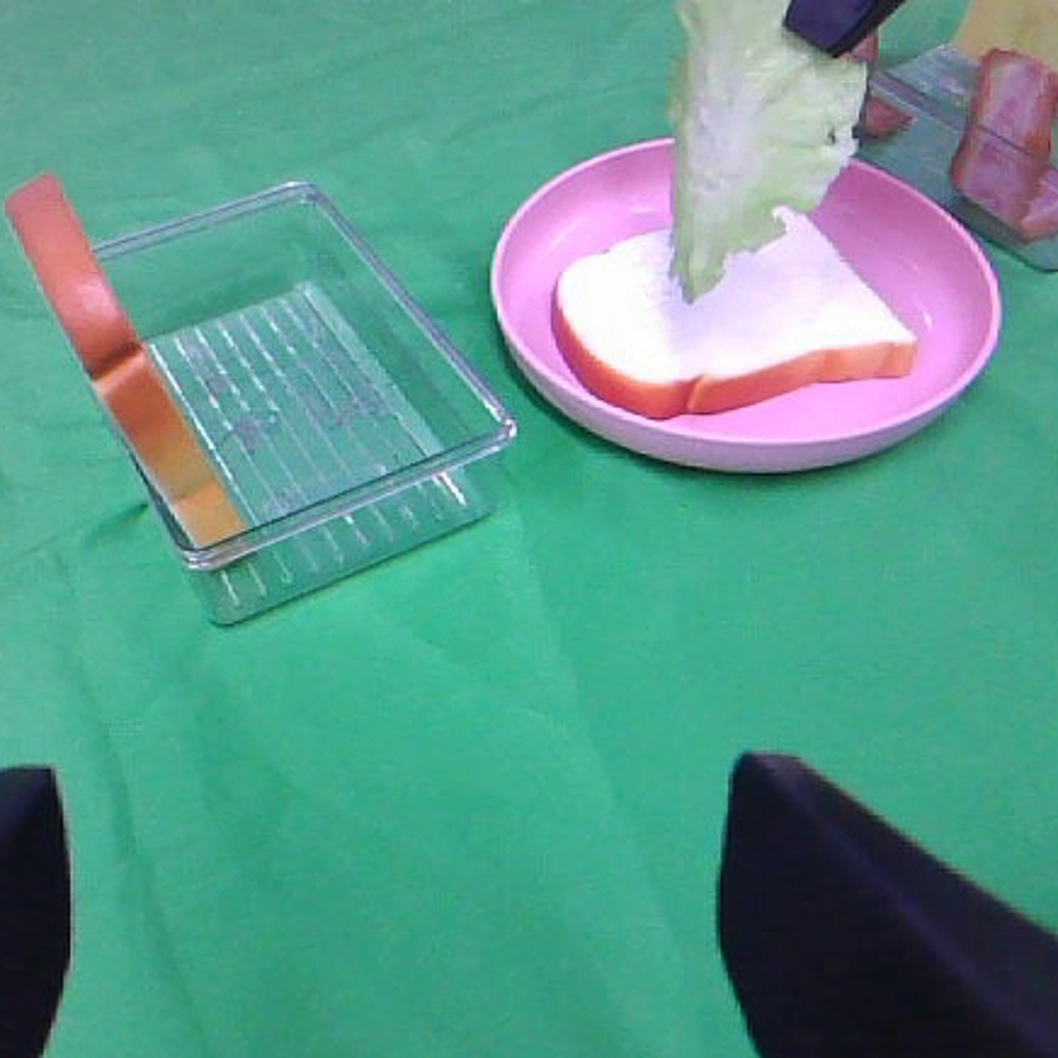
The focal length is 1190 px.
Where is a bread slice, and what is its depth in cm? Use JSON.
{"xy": [789, 321], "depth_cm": 50.1}
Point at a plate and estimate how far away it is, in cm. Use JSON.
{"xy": [886, 229], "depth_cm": 55.0}
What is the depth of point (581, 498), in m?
0.48
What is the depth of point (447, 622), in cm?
44.1
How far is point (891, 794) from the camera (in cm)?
38.8
